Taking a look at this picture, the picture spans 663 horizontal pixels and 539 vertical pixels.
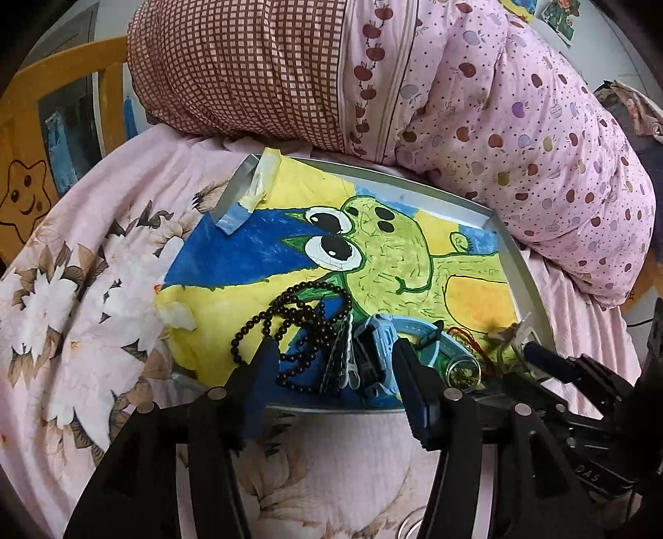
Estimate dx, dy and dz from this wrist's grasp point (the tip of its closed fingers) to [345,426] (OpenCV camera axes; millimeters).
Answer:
(8, 62, 18)

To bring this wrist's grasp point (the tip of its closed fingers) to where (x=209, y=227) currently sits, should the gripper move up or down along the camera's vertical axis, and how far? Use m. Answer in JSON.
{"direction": "up", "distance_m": 0.076}

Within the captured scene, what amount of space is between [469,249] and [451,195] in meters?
0.077

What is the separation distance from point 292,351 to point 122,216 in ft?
0.760

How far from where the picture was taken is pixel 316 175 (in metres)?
0.275

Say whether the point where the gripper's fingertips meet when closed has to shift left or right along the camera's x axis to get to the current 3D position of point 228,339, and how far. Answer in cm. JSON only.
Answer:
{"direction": "left", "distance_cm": 7.3}

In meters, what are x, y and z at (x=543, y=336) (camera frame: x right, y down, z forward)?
(0.240, 0.064, 0.211)

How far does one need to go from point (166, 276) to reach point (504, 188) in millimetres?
380

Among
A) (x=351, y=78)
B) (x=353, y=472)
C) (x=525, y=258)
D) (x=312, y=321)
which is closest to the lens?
(x=353, y=472)

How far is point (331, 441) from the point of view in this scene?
0.460 feet

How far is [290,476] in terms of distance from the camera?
120 mm

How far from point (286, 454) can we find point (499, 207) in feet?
1.258

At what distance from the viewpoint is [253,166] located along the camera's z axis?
0.810 feet

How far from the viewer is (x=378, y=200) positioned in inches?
11.89

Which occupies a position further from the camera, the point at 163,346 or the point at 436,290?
the point at 436,290

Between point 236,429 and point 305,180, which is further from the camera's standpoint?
point 305,180

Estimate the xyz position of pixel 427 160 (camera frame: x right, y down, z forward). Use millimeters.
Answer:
(124, -157, 293)

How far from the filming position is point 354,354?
168mm

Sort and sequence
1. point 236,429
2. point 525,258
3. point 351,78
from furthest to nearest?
point 525,258
point 351,78
point 236,429

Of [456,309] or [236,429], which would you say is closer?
[236,429]

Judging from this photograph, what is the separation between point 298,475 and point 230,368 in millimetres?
83

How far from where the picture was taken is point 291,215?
255 mm

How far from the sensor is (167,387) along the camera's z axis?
12.3 cm

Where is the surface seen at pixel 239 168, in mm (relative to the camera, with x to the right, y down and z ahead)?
(-97, -114, 233)

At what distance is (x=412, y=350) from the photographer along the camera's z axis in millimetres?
97

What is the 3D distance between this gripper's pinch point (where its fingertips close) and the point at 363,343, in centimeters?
3.9

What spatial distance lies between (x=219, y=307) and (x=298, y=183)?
165 millimetres
